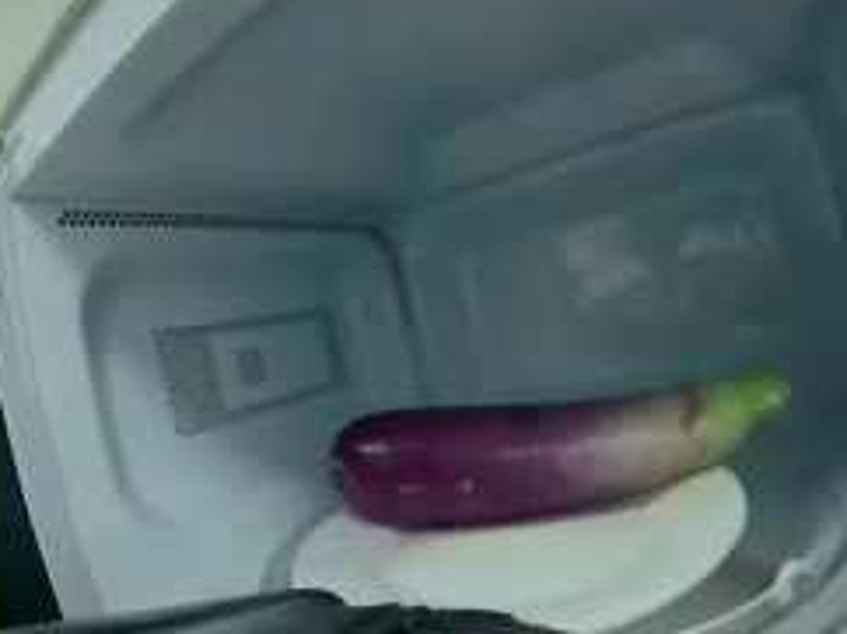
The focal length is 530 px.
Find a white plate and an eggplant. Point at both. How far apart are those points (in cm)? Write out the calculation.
White plate: at (582, 576), depth ~ 14.3 cm
Eggplant: at (481, 464), depth ~ 17.4 cm
Offset in the image plane ~ 3.8 cm
Depth offset = 17.4 - 14.3 = 3.1 cm
Distance = sqrt(offset in the image plane**2 + depth offset**2) = sqrt(3.8**2 + 3.1**2) = 4.9 cm
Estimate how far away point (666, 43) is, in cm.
19.0
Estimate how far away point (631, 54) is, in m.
0.200
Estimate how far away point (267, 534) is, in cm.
24.7
